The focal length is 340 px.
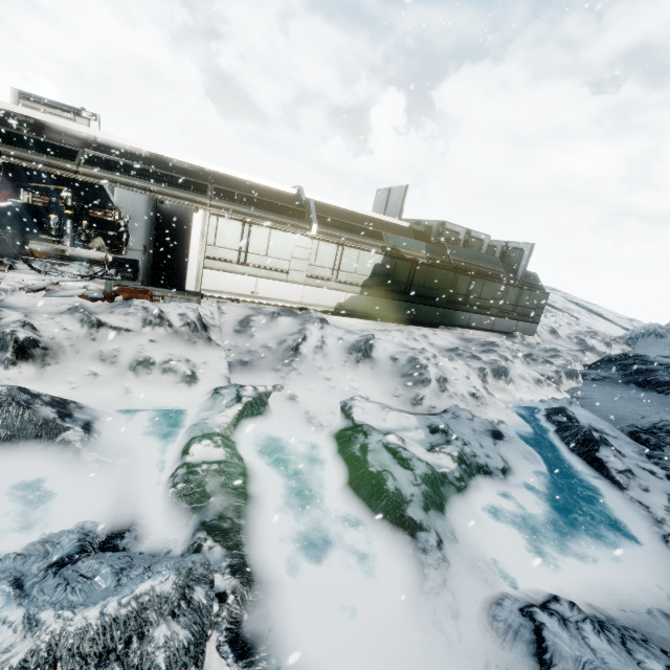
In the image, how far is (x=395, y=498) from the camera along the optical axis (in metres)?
4.90

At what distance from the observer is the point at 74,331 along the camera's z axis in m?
6.93

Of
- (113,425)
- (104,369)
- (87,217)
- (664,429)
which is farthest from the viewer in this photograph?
(87,217)

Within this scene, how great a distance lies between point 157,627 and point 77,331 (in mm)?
6259

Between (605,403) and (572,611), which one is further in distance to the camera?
(605,403)

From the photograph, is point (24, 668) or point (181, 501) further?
point (181, 501)

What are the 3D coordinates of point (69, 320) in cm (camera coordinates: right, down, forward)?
(-558, -30, 704)

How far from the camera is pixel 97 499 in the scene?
4.28 metres

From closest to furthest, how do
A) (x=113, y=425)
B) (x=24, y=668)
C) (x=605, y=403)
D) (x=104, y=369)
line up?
(x=24, y=668) < (x=113, y=425) < (x=104, y=369) < (x=605, y=403)

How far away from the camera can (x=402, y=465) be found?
221 inches

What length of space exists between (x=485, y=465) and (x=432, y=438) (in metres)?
1.09

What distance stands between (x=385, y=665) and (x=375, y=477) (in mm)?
2196

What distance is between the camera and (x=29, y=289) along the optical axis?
324 inches

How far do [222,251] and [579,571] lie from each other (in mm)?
11584

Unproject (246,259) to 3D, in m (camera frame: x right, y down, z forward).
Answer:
(-3.08, -2.65, 11.68)

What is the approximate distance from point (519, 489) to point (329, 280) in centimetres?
928

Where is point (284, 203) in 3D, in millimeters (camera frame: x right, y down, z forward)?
(-1932, -5000, 12750)

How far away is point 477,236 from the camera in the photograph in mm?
17938

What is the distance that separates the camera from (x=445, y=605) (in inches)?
149

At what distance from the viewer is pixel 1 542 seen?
3.63 meters

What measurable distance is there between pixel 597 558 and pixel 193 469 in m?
6.34

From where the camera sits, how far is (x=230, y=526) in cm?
403

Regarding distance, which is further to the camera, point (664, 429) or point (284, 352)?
point (664, 429)
